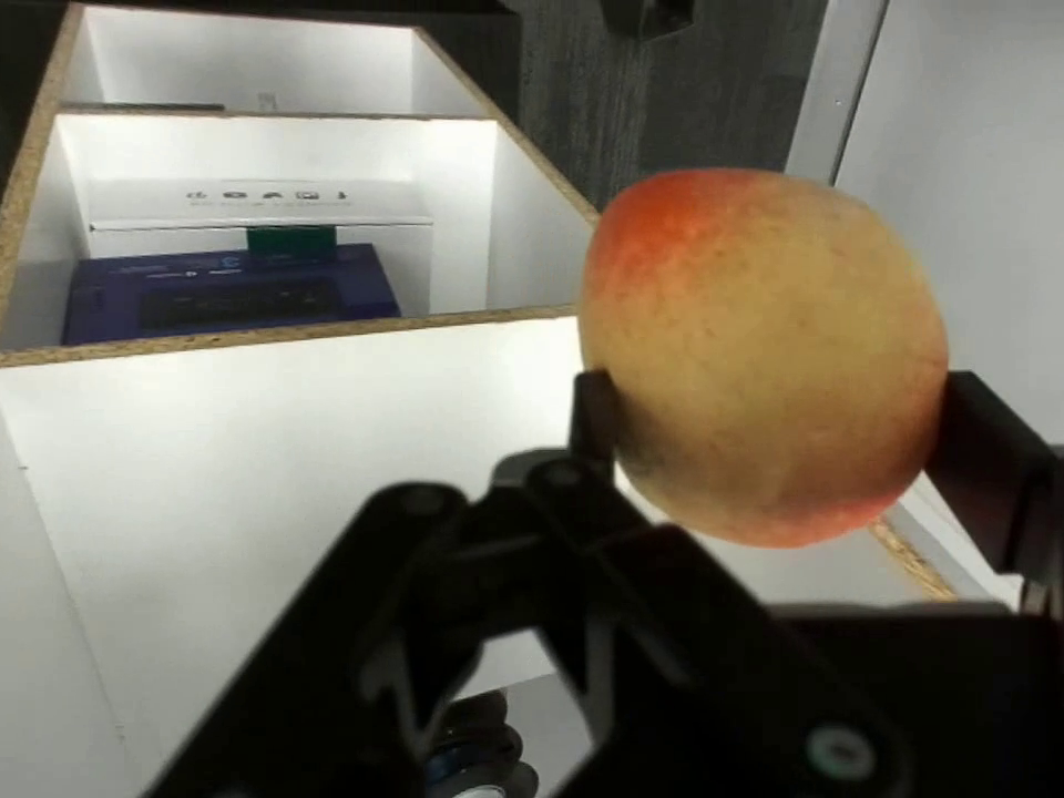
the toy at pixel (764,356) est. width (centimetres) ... 7
